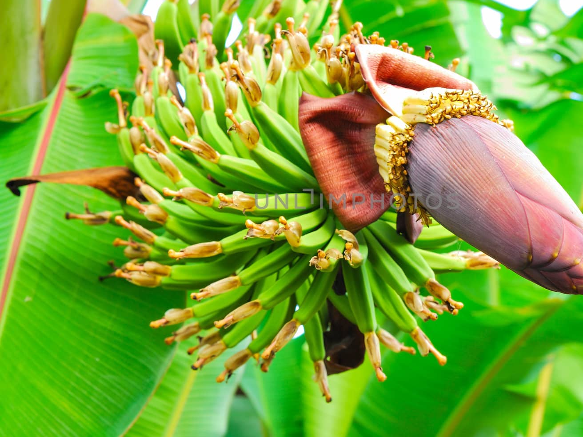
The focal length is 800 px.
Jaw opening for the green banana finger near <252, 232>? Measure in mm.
22
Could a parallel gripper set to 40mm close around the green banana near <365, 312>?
Yes
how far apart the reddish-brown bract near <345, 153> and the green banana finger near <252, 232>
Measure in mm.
97
